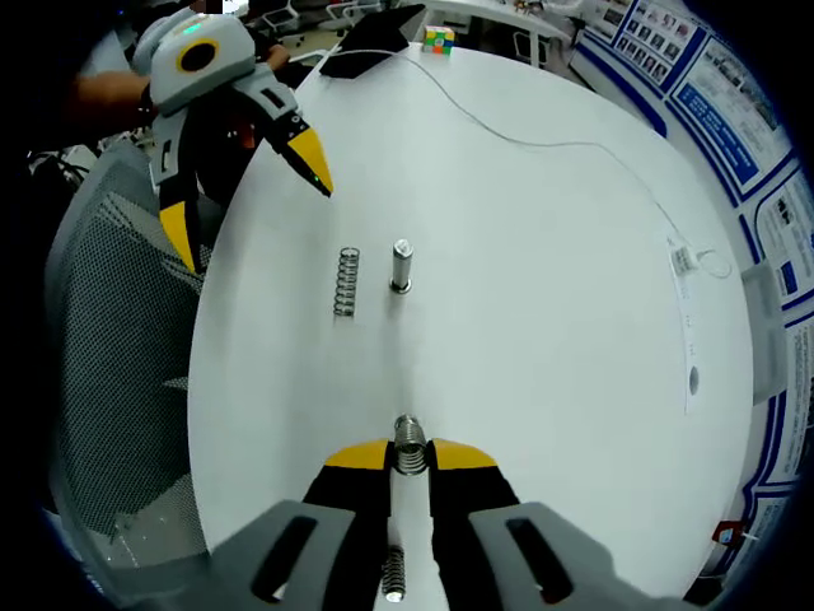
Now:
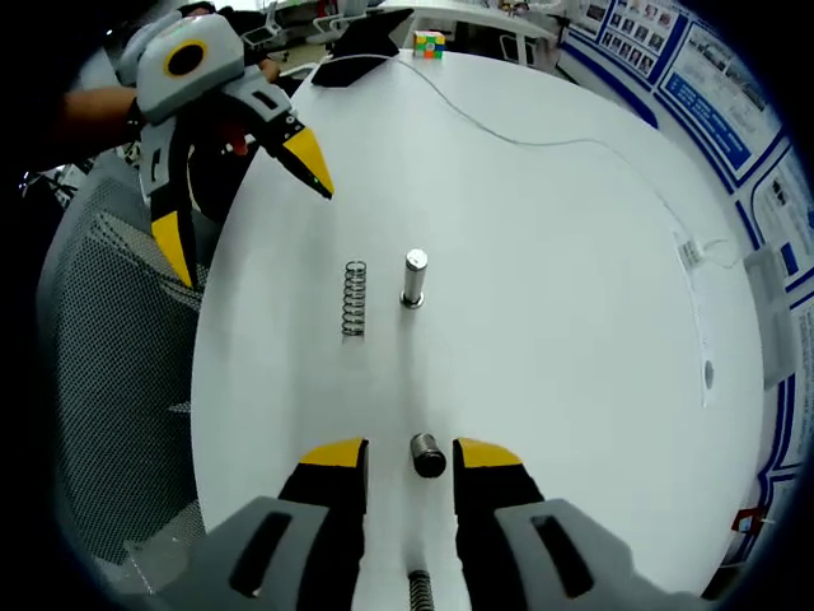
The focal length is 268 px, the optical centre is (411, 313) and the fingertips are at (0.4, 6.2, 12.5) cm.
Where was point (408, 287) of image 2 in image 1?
[396, 273]
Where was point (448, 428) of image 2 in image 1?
[430, 415]
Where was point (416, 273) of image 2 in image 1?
[403, 260]
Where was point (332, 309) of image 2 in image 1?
[325, 292]
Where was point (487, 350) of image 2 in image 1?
[469, 340]
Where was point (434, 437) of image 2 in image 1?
[417, 419]
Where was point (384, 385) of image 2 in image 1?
[371, 367]
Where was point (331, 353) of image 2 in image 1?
[323, 332]
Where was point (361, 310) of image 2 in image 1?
[352, 292]
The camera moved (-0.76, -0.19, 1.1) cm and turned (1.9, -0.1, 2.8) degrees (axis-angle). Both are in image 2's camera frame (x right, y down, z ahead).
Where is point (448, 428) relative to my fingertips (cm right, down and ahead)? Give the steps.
Match in image 1: (430, 415)
Lens distortion: too large to triangulate
Depth by eye ≈ 16.7 cm
Right of the camera ≈ 2.4 cm
Down from the camera ≈ 7.7 cm
From the fingertips = (right, down, depth) - fingertips = (2.4, 7.7, 16.7) - (0.4, 6.2, 12.5) = (2.0, 1.5, 4.2) cm
Between the fingers? no
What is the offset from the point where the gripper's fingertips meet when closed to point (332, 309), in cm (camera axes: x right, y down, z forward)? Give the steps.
Match in image 1: (325, 292)
Lens distortion: small
With the camera's turn undone = (325, 292) rotated by (-1.9, 0.1, -2.8) degrees = (325, 305)
Disparity in x = 325 - 332 = -7 px, too small to triangulate
Depth by eye ≈ 18.8 cm
Right of the camera ≈ -5.7 cm
Down from the camera ≈ -0.3 cm
From the fingertips = (right, down, depth) - fingertips = (-5.7, -0.3, 18.8) - (0.4, 6.2, 12.5) = (-6.1, -6.5, 6.3) cm
Between the fingers? no
